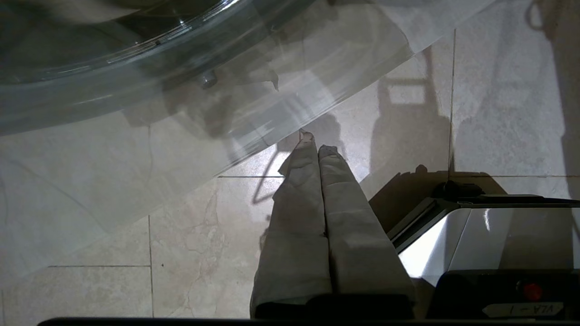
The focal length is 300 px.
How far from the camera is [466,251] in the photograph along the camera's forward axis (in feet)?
1.352

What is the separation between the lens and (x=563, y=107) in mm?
647

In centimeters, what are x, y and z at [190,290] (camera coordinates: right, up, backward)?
(-22.9, -28.2, -67.2)

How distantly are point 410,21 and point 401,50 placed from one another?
6.4 centimetres

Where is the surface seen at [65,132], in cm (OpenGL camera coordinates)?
(-49.0, 7.6, -63.3)

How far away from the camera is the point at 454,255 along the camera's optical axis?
41.3 cm

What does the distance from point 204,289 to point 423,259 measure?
19.16 inches

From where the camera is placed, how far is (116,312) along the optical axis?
0.686 metres

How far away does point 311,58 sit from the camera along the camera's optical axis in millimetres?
636

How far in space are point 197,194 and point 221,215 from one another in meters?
0.071

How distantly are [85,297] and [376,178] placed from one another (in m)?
0.717

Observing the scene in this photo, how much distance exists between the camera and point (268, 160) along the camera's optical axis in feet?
2.135

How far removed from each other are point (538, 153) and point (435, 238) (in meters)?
0.451

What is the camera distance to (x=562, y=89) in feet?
2.114

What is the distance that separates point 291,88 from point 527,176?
56.8 centimetres

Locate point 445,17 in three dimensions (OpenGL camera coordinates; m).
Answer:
(0.337, 0.327, -0.631)

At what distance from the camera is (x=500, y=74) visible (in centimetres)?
64.1

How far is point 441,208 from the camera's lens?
16.49 inches
